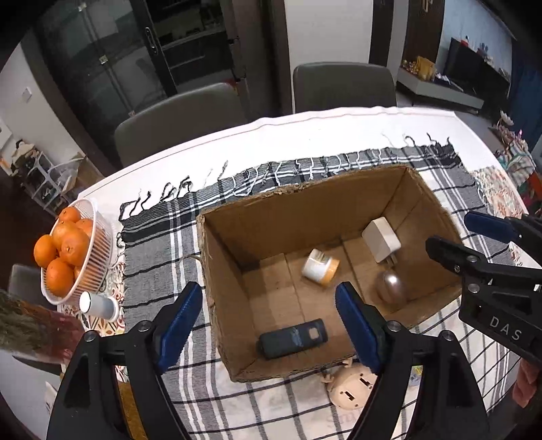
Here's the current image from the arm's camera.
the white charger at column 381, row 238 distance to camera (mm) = 255
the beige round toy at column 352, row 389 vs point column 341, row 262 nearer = beige round toy at column 352, row 389
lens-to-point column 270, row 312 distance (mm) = 266
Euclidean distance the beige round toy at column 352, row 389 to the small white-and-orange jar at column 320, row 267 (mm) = 169
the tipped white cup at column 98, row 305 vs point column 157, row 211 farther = point column 157, row 211
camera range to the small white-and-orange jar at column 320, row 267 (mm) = 258
